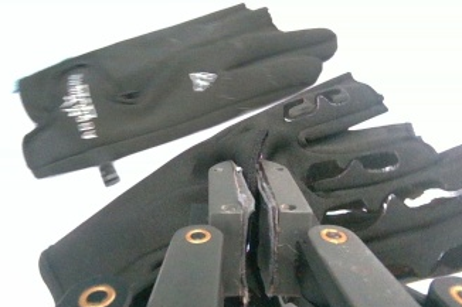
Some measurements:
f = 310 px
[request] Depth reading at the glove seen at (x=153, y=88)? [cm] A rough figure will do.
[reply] 20
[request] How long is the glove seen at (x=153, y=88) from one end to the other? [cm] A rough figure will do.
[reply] 21
